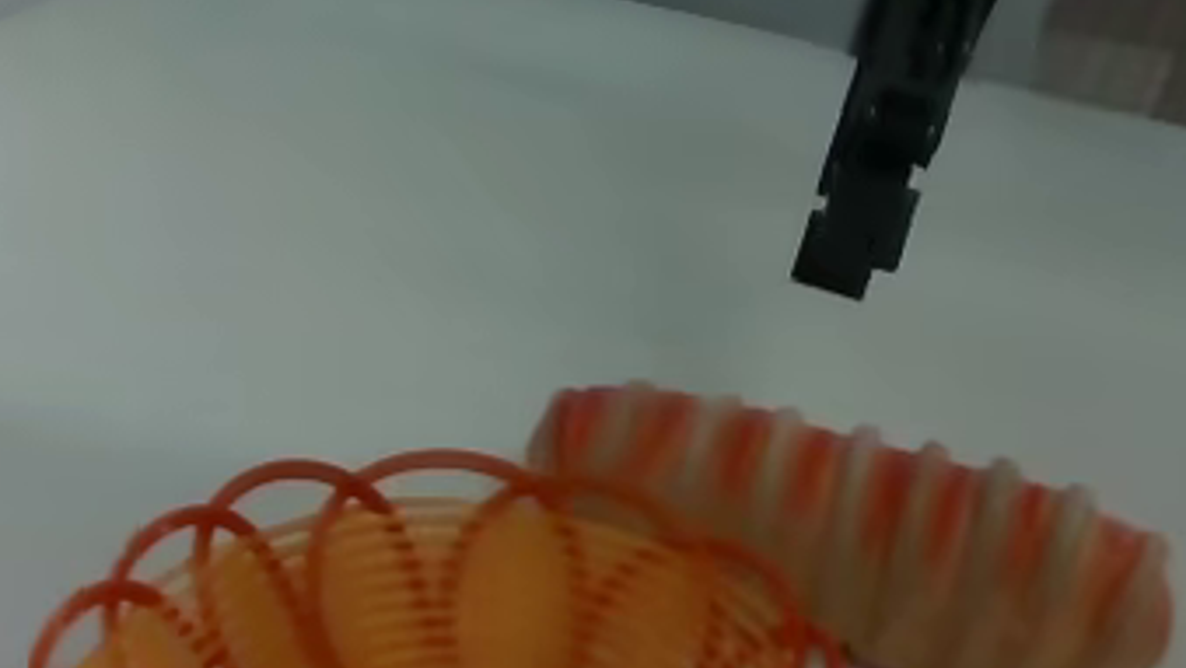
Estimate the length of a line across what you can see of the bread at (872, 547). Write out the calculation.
Actual size: about 13.4 cm
Opposite edges: (531, 453), (1171, 631)
Size in pixels = sqrt((1171 - 531)^2 + (631 - 453)^2) = 664 px
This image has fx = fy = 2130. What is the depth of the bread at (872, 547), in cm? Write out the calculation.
Depth = focal length * actual size / size in pixels = 2130 * 13.4 / 664 = 43.0 cm
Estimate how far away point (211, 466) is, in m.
0.491
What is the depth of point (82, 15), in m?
0.776
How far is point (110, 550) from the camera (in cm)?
45.6
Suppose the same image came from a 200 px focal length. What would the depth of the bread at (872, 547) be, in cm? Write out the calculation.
Depth = focal length * actual size / size in pixels = 200 * 13.4 / 664 = 4.0 cm
